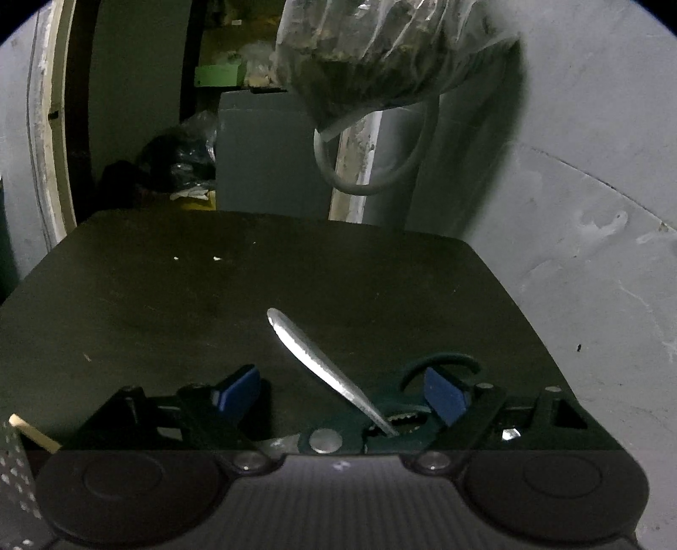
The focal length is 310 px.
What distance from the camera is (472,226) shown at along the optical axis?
0.35 m

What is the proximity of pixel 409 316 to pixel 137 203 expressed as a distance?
1.58 meters

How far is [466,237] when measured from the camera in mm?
363

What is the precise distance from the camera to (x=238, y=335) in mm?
182

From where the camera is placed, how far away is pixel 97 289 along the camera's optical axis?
18.9 cm

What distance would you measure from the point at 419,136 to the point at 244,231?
0.33 metres

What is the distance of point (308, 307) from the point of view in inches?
8.46

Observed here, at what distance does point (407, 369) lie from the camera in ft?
0.59

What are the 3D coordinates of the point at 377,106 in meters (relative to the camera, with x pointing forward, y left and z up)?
(0.266, -0.034, 0.182)

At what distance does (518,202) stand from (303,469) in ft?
1.00

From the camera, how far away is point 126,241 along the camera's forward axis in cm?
24.7

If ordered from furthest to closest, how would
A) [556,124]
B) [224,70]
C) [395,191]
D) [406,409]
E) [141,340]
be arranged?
[224,70] > [395,191] > [556,124] > [141,340] > [406,409]

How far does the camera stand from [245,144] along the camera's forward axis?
31.56 inches

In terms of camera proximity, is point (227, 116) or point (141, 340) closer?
point (141, 340)

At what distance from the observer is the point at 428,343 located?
8.03 inches

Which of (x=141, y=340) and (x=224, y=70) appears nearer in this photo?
(x=141, y=340)

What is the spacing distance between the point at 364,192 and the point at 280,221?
21.9 centimetres

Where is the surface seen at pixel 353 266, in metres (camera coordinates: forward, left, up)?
(0.267, -0.009, 0.022)

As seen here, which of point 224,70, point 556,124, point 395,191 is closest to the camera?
point 556,124

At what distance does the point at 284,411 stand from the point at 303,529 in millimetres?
112

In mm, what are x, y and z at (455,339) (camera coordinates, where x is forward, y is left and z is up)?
(212, -81, -33)

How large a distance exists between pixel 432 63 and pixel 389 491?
0.29m

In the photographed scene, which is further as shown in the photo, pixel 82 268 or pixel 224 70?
pixel 224 70
